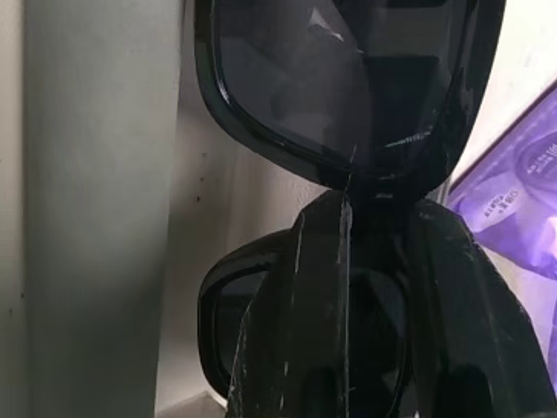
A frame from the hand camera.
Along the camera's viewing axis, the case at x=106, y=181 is 118 millimeters out.
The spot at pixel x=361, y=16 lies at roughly 108 millimeters from the camera.
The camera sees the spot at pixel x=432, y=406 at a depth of 82 millimeters.
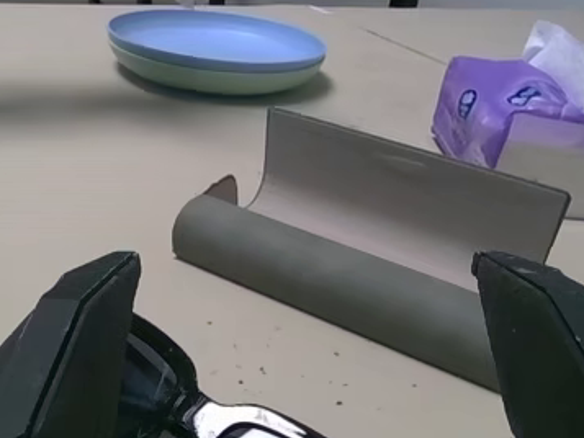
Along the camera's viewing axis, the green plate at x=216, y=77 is 479 millimeters out.
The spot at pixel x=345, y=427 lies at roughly 217 millimeters from the camera.
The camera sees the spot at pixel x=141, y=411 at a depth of 188 millimeters.
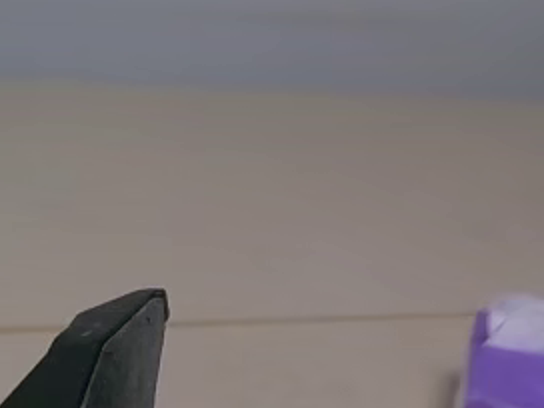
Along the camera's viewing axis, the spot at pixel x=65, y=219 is 659 millimeters out.
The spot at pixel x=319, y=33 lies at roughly 1478 millimeters from the camera.
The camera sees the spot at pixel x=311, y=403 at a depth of 449 millimeters.
